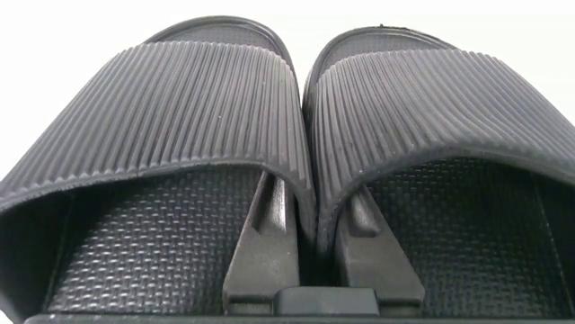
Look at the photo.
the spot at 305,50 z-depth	12.0 inches
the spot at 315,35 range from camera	11.7 inches
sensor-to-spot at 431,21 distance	10.2 inches
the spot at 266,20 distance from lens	11.6 inches
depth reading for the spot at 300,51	12.0 inches
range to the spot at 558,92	10.6 inches
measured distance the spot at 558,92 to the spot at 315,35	9.2 inches
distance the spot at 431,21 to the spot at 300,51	4.9 inches
